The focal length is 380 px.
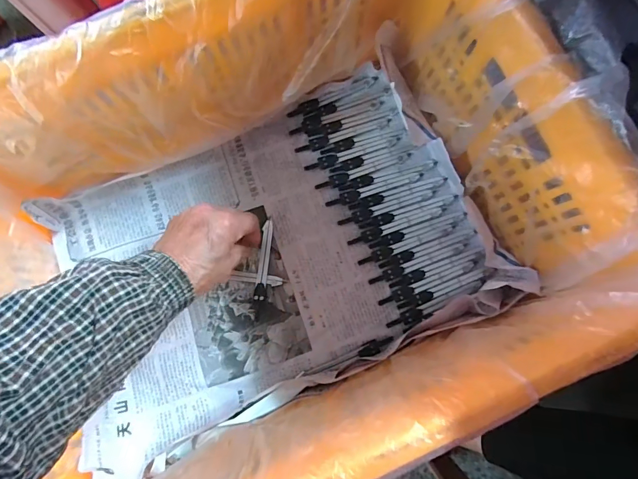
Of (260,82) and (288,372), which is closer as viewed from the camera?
(260,82)

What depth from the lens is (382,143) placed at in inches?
17.61

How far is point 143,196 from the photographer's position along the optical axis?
0.440 metres

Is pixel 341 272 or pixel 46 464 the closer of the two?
pixel 46 464

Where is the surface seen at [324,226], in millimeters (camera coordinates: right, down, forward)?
(7, -15, 439)

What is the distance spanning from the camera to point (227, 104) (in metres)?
0.366

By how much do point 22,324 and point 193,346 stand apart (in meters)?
0.194

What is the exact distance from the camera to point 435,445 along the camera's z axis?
21.6cm

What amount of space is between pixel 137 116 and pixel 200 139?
2.53 inches

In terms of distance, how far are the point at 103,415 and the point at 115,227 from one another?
19.7 centimetres

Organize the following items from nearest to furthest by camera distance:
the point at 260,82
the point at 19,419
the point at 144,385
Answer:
the point at 19,419 → the point at 260,82 → the point at 144,385

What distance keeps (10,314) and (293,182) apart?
0.288 meters

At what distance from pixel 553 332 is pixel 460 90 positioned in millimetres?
221

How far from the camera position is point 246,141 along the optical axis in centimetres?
45.4

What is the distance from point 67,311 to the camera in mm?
245

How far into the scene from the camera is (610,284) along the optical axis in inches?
10.67

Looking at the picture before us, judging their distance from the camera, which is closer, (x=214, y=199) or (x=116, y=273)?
(x=116, y=273)

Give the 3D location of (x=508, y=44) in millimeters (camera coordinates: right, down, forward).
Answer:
(138, -142, 276)

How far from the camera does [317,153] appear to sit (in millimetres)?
447

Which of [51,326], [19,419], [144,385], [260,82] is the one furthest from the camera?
[144,385]

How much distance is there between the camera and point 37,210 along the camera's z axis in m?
0.396

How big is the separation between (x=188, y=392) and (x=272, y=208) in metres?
0.220

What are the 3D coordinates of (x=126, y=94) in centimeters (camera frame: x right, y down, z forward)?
(-15.6, -11.7, 30.6)
